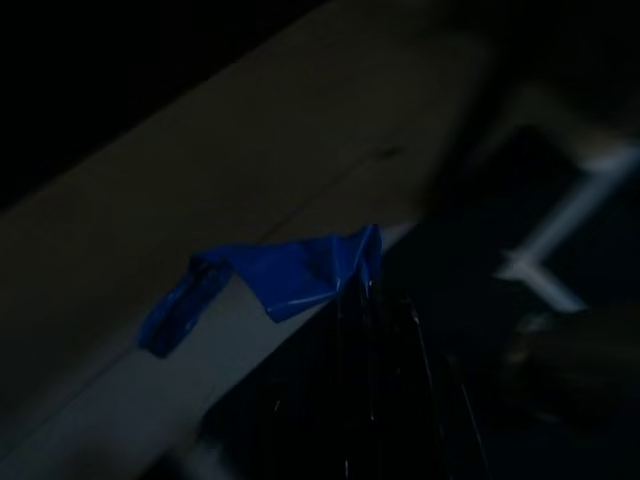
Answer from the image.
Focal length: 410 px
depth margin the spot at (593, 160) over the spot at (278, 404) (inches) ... 30.4
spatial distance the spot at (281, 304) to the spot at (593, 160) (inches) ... 38.9
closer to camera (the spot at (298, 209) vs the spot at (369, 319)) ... spot at (369, 319)
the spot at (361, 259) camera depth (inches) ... 4.2
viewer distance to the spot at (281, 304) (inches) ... 3.3
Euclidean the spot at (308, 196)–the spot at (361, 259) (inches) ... 29.6
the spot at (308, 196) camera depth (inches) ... 33.6
